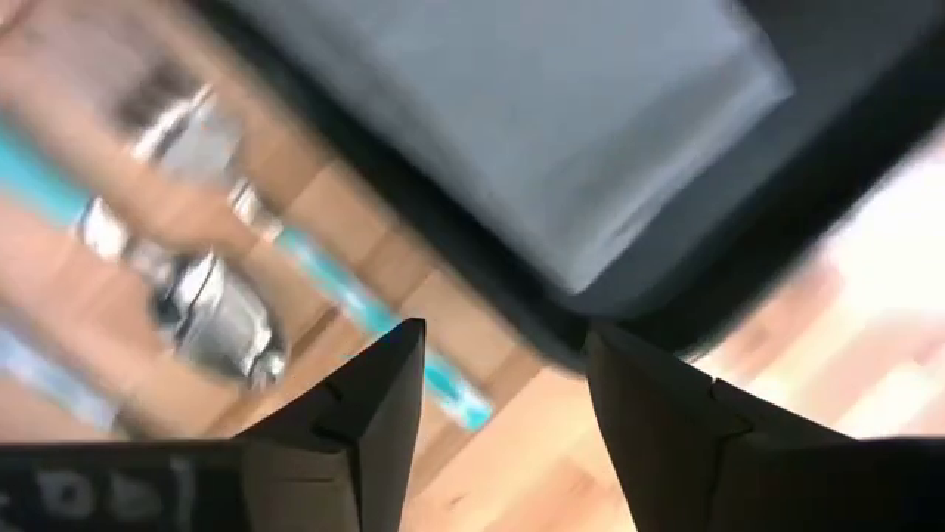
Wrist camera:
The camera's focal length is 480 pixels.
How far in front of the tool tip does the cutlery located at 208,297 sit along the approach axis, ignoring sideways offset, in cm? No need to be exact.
roughly 7 cm

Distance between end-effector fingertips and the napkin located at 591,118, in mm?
roughly 115 mm

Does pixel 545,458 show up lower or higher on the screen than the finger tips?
lower

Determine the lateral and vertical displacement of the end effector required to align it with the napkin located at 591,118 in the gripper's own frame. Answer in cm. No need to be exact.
right 4 cm, then up 4 cm

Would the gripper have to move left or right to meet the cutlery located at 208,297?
left

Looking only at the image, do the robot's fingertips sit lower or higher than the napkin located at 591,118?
lower

